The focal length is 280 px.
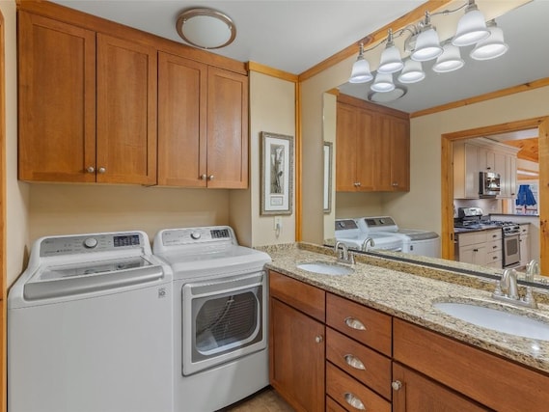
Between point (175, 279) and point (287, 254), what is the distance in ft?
3.05

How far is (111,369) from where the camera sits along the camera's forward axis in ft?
4.49

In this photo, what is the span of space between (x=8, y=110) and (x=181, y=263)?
1081mm

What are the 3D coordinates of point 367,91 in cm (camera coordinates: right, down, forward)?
(63, -79, 197)

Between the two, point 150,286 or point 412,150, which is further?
point 412,150

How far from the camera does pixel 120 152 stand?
5.74 feet

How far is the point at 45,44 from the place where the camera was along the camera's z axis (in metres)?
1.53

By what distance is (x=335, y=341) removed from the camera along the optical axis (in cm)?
140

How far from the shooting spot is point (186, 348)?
1.60 meters

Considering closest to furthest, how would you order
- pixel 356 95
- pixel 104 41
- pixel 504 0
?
pixel 504 0
pixel 104 41
pixel 356 95

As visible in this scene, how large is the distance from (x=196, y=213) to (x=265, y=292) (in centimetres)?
91

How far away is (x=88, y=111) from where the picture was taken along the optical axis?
5.41 ft

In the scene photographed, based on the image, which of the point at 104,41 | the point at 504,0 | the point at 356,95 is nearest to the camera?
the point at 504,0

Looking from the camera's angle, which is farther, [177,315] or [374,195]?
[374,195]

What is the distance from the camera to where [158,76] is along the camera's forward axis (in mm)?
1862

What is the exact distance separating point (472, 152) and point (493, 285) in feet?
2.21

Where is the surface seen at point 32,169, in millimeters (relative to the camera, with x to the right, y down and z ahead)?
(-1291, -195, 1502)

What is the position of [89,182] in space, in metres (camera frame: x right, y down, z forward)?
(-1.10, -0.14, 1.67)

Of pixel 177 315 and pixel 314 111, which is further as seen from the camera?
pixel 314 111

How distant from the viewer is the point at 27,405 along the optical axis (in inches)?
47.0

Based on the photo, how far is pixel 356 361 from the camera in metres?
1.28

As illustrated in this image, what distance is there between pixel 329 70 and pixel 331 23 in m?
0.48

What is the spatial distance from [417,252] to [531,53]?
1081 millimetres
